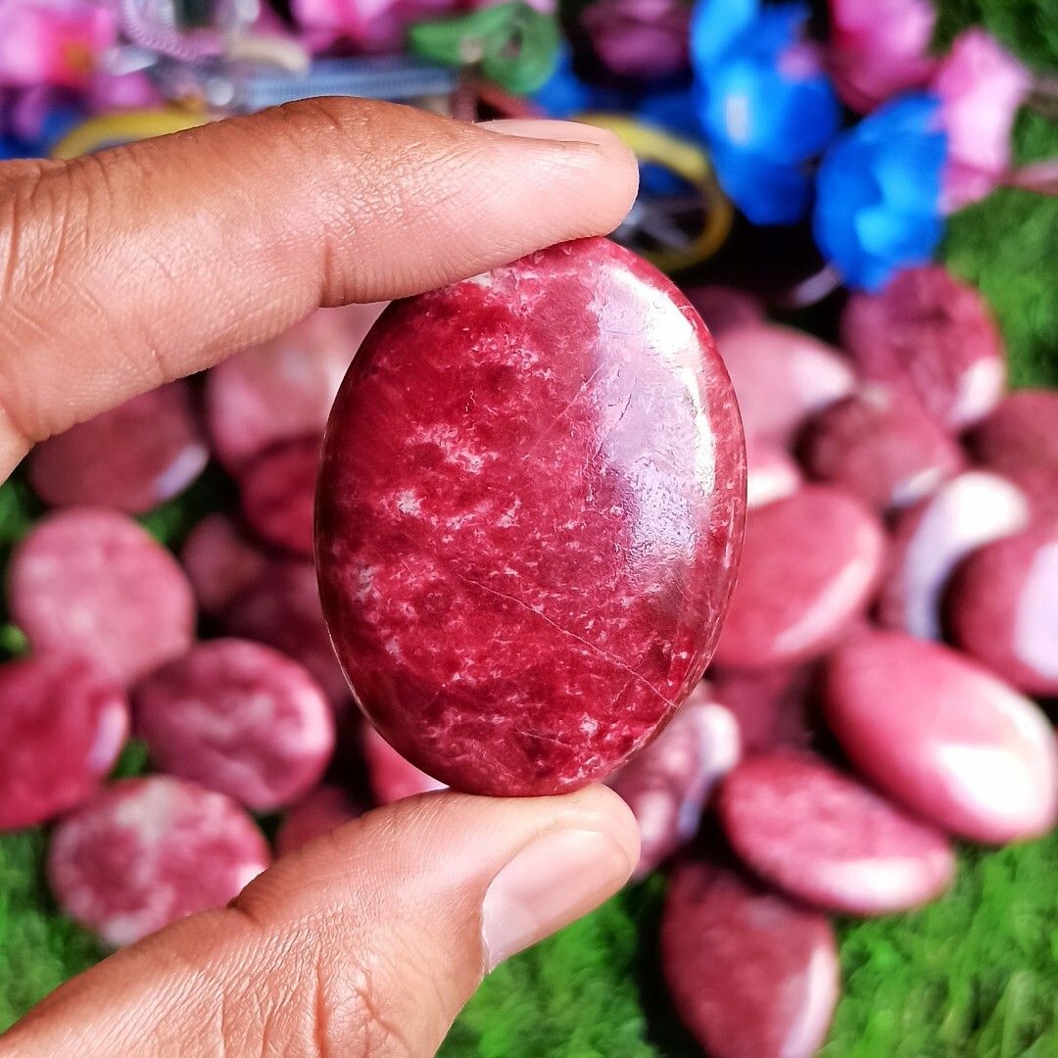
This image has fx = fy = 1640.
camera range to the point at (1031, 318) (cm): 26
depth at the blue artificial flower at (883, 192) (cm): 24
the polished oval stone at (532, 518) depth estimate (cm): 16
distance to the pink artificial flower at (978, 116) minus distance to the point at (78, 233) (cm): 8
